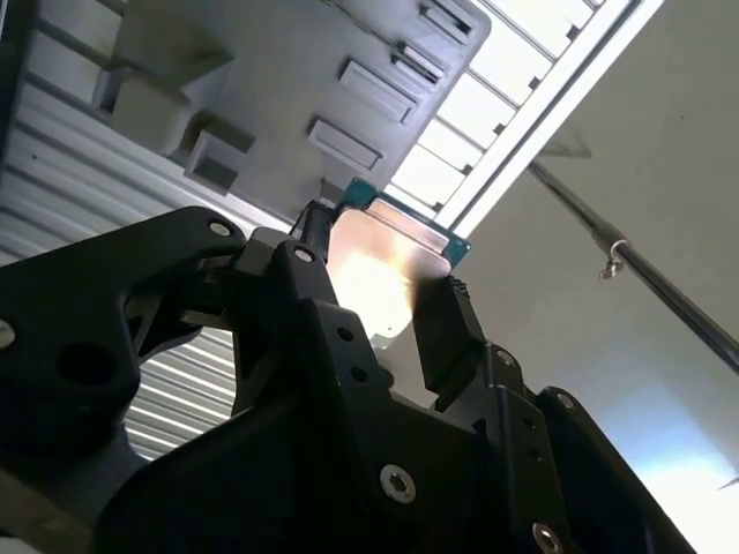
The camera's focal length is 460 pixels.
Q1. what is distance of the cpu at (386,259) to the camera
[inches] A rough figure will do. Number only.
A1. 6

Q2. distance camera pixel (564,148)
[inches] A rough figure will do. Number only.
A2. 48

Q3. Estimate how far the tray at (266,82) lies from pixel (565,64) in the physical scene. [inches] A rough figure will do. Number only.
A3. 9

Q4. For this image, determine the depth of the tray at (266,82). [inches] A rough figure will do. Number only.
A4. 13

